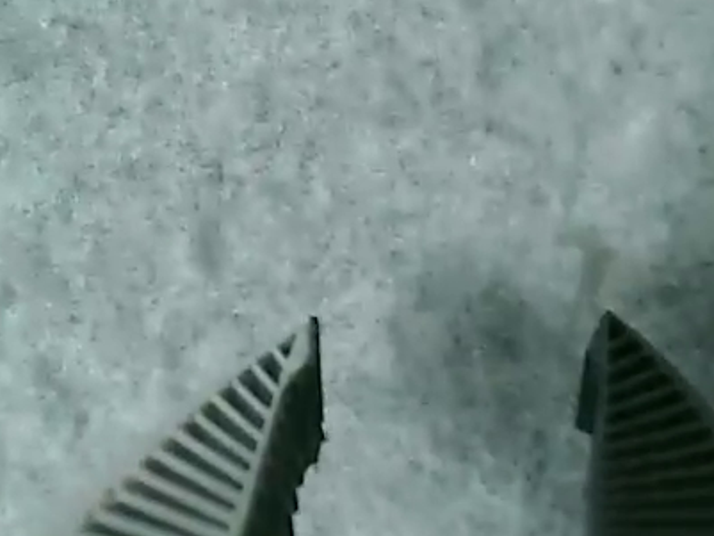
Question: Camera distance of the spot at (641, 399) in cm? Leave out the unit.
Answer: 10.5

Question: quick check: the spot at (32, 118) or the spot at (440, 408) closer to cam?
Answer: spot at (440, 408)

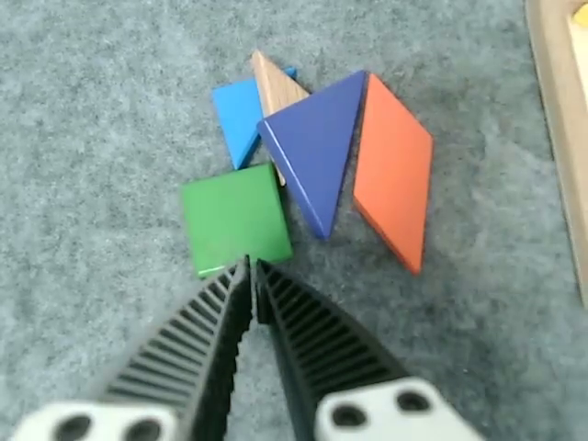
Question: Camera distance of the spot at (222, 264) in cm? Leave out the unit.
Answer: 13.9

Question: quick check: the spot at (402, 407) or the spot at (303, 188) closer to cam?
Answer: spot at (402, 407)

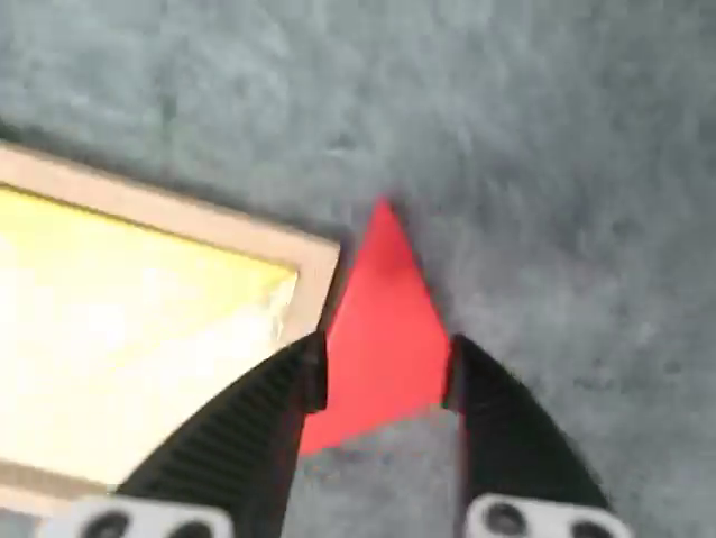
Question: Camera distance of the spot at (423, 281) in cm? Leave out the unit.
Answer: 15.6

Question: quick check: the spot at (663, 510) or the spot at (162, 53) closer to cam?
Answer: spot at (162, 53)

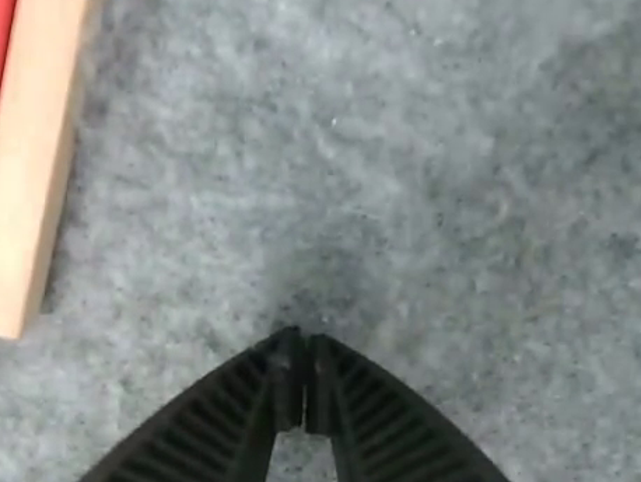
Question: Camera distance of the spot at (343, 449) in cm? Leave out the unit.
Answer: 9.4

